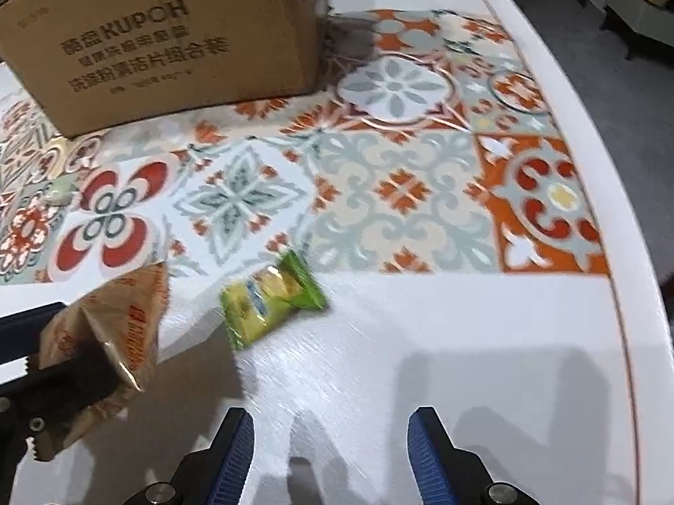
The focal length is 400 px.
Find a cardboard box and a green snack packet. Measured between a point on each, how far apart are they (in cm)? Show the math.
Cardboard box: pixel (196, 4), depth ~ 17.3 cm
Green snack packet: pixel (258, 303), depth ~ 17.6 cm
Offset across the image ~ 18.0 cm
Depth offset = 17.6 - 17.3 = 0.3 cm
Total distance = sqrt(offset across the image**2 + depth offset**2) = sqrt(18.0**2 + 0.3**2) = 18.0 cm
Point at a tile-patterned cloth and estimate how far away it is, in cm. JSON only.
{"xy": [430, 156], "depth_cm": 20.9}
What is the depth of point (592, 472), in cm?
13.3
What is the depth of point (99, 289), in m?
0.126
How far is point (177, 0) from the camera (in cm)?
16.9
